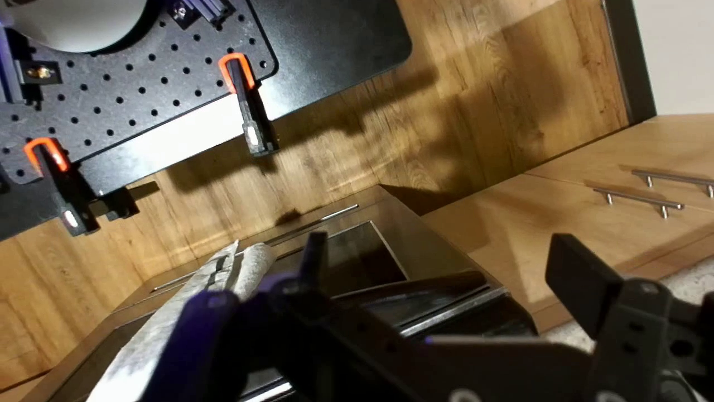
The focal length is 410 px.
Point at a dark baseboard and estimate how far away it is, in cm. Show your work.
Location: (628, 62)
Endpoints: (616, 63), (644, 56)
Size in pixels = sqrt((644 - 616)**2 + (63 - 56)**2) = 29 px
True size ~ 10.3 cm
Distance from the camera = focal length * true size / size in pixels = 410 * 10.3 / 29 = 145.6 cm
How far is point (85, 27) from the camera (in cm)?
39.5
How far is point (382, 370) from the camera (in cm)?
7.8
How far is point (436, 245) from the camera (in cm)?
63.6
